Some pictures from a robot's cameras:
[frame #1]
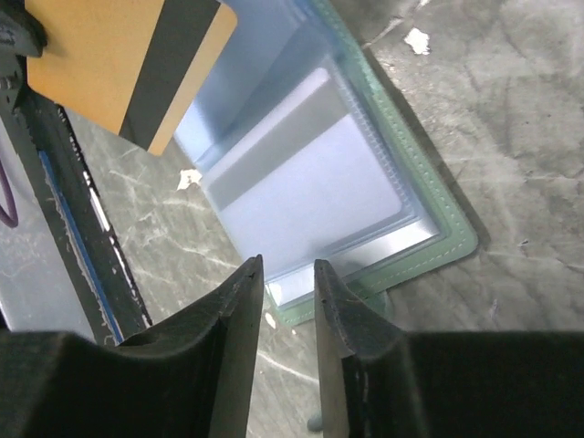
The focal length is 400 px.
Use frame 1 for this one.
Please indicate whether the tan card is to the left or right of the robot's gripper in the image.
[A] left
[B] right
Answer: [A] left
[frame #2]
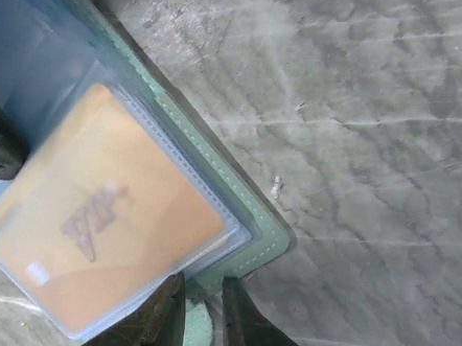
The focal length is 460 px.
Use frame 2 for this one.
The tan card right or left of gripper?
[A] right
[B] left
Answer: [B] left
